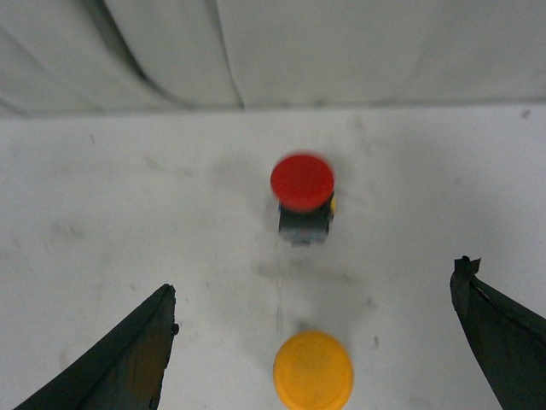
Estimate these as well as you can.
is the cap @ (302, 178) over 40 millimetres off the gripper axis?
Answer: No
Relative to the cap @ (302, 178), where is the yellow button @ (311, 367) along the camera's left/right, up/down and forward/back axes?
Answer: Right by 1 millimetre, down by 92 millimetres, back by 43 millimetres
